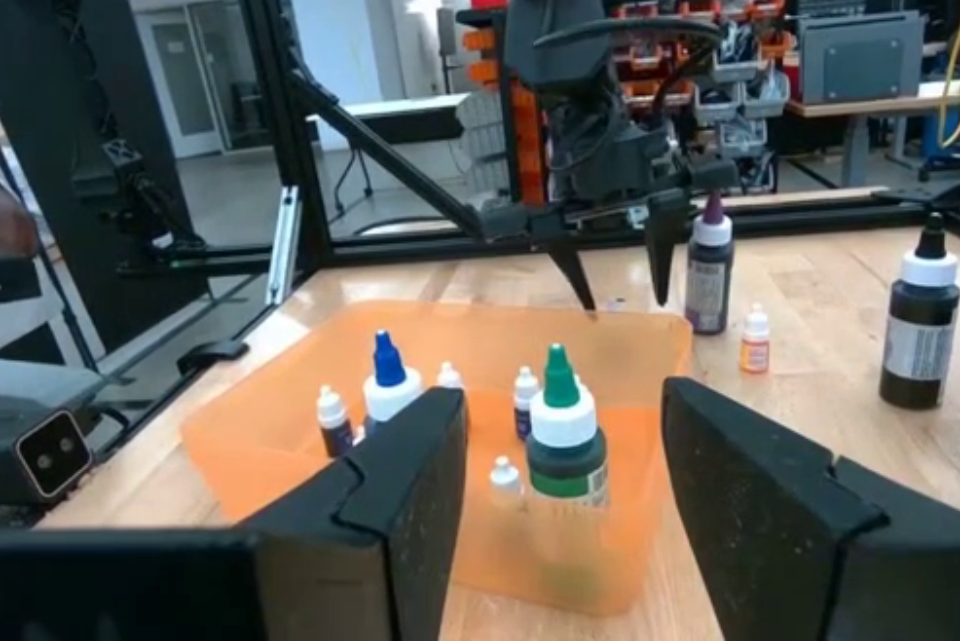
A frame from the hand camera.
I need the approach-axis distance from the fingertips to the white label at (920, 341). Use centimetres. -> 24.6 centimeters.
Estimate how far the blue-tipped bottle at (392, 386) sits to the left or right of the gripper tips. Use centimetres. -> Left: 6.3 centimeters.
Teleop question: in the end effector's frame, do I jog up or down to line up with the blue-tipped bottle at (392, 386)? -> Down.
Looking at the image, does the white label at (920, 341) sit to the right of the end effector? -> Yep.
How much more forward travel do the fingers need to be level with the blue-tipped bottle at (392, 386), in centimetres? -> 16.7 centimeters.
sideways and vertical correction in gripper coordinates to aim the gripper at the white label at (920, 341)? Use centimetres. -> Right: 23.9 centimeters; down: 10.4 centimeters.
